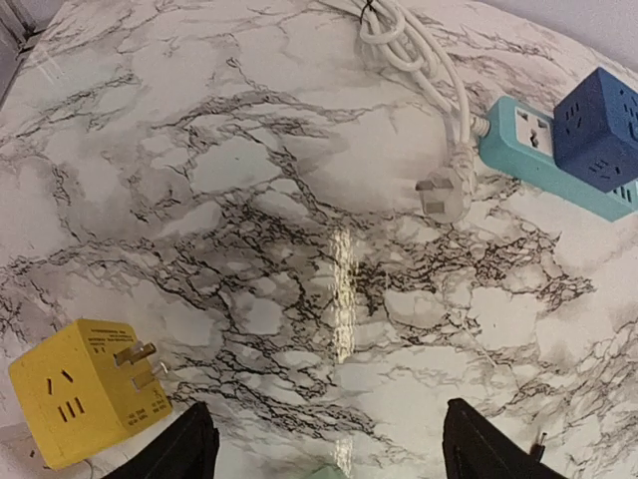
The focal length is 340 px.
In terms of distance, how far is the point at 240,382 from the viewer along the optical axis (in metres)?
0.177

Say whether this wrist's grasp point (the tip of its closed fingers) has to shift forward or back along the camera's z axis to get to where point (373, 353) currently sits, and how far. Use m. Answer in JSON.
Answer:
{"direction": "forward", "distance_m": 0.095}

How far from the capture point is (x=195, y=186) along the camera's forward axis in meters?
0.204

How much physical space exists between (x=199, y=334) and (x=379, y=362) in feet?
0.345

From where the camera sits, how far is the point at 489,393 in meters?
0.186

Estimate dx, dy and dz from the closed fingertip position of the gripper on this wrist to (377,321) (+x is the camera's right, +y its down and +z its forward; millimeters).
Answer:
(29, -9, 99)

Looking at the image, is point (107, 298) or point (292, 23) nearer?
point (107, 298)

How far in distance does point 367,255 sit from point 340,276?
2.1 cm

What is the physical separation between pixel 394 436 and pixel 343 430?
31 millimetres

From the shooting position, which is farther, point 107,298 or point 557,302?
point 557,302

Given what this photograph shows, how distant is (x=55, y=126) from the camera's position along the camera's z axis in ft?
0.679

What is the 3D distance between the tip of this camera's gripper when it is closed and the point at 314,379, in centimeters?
9.1

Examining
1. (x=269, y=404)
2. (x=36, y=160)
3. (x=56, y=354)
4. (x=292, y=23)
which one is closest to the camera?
(x=56, y=354)

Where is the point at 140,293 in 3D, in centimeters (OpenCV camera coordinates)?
(-11.3, 2.9, 18.4)

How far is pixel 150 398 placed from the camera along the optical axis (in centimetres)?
14.8

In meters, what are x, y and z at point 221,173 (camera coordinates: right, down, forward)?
(-0.067, -0.047, 0.207)

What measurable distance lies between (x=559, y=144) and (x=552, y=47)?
20.7 centimetres

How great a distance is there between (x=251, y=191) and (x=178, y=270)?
0.067 meters

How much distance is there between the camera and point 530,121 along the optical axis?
0.679 ft

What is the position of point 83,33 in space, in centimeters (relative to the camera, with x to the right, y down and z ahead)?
(-24.8, -21.8, 23.5)

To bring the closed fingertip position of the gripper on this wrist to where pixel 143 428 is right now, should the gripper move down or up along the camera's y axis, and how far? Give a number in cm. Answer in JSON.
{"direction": "down", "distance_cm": 3.2}

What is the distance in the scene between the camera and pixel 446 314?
19.7 centimetres

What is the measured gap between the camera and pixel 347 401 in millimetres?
179

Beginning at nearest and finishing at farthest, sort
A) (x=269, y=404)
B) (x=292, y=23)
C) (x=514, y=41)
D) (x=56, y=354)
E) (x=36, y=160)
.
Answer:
(x=56, y=354), (x=269, y=404), (x=36, y=160), (x=292, y=23), (x=514, y=41)

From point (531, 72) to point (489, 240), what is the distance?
8.00 inches

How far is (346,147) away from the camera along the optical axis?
0.219m

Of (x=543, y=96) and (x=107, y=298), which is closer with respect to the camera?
(x=107, y=298)
